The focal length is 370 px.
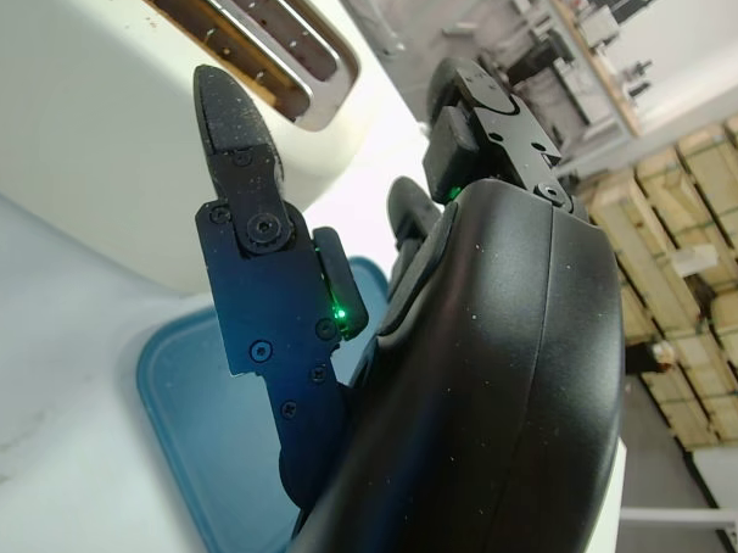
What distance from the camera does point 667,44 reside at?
7.912ft

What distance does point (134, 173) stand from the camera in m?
0.147

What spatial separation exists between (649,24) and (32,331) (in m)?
3.525

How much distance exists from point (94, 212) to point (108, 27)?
0.096m

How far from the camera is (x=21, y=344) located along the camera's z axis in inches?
6.65

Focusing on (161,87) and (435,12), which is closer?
(161,87)

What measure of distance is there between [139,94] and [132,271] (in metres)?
0.119

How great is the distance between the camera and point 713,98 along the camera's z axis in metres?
2.131

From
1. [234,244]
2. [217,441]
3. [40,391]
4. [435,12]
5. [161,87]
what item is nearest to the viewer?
[234,244]

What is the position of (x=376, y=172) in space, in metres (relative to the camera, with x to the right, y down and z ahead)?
(0.008, -0.110, 0.384)

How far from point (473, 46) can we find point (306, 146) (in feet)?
9.093

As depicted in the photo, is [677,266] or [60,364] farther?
[677,266]

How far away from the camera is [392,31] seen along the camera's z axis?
2.093m

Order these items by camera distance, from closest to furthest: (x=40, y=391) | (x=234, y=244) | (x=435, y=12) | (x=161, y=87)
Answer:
(x=234, y=244)
(x=161, y=87)
(x=40, y=391)
(x=435, y=12)

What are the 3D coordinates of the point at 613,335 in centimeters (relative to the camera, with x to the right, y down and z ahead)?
(4.3, 1.0, 6.6)

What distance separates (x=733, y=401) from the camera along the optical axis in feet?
7.401

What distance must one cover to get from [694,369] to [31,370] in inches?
123.71

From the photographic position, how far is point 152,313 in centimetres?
21.0

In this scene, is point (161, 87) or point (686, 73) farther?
point (686, 73)

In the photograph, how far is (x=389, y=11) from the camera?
2.106 meters

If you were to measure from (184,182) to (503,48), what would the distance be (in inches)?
116.95

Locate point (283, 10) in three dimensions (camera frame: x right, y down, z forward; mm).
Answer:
(-41, -127, 169)

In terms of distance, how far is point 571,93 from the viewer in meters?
2.693
